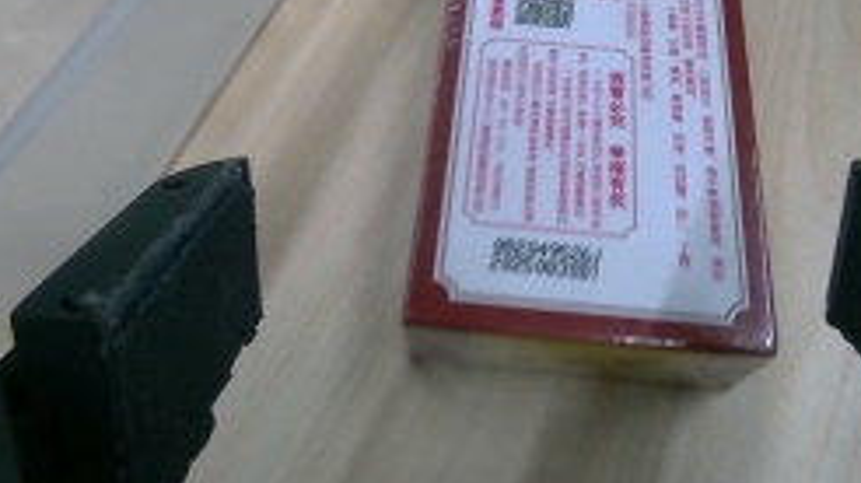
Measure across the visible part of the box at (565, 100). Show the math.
Actual size: about 5.6 cm
Endpoints: (437, 88), (751, 118)
Size in the image = sqrt((751 - 437)^2 + (118 - 88)^2) = 315 px
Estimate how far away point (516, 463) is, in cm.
13.0
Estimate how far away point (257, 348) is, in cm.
13.8
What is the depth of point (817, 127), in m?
0.166
